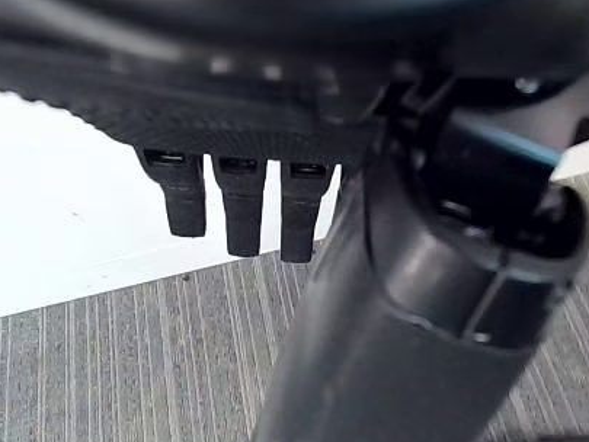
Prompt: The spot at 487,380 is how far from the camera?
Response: approximately 6.1 cm

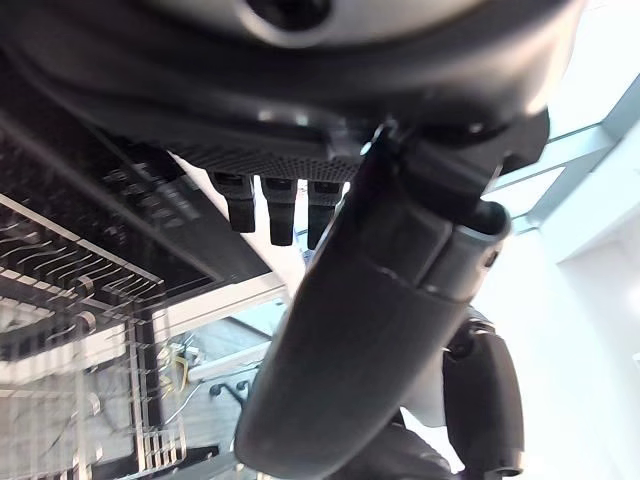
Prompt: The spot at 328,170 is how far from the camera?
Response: approximately 9.0 cm

